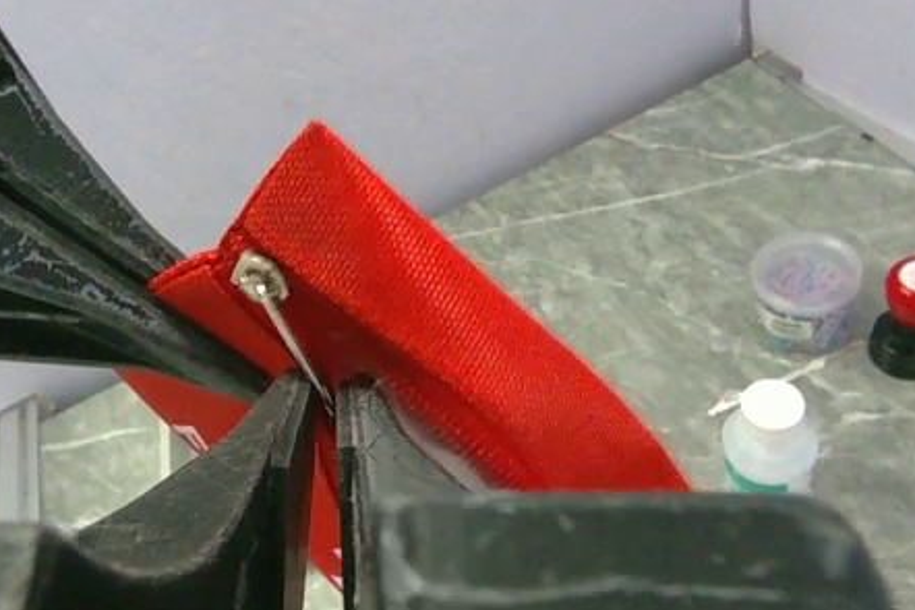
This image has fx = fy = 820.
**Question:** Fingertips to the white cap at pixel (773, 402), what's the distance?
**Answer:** My estimate: 0.327 m.

